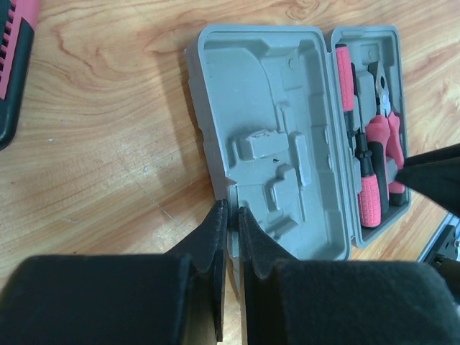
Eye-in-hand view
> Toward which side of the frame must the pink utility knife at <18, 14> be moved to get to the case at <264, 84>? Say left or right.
right
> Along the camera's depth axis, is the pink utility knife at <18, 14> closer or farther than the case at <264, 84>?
closer
